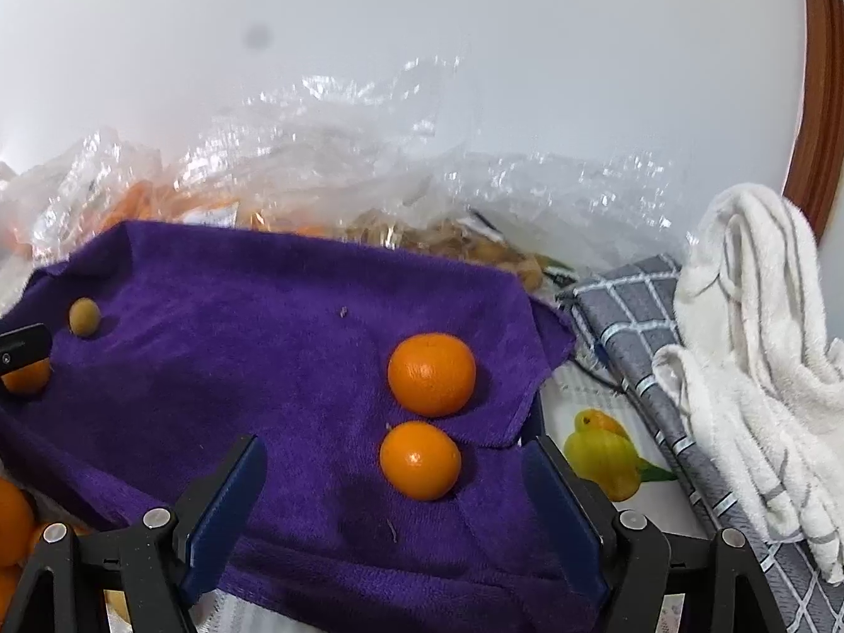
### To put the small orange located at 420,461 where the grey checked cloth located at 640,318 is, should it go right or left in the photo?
right

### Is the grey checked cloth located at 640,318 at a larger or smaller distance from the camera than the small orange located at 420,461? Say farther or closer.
farther

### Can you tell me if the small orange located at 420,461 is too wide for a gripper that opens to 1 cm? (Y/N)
Y

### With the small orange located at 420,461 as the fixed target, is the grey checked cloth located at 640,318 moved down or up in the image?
down

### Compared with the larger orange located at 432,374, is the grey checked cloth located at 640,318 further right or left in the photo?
right

